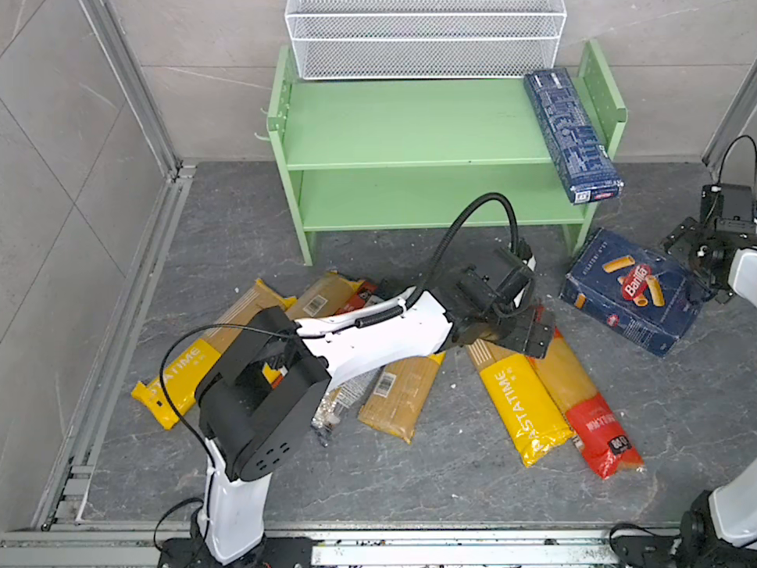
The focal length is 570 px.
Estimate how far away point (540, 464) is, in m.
0.834
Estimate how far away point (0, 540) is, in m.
0.774
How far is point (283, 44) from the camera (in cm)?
89.7
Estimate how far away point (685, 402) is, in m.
0.899
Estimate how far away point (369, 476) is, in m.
0.830
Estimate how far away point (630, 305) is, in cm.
94.2
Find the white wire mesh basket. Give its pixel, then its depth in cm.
(330, 37), 101.9 cm
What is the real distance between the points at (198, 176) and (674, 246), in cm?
94.0
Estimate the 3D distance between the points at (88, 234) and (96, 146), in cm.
15.6
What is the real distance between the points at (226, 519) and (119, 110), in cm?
79.7
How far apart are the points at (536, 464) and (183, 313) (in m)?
0.637
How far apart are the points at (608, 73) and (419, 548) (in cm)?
72.9
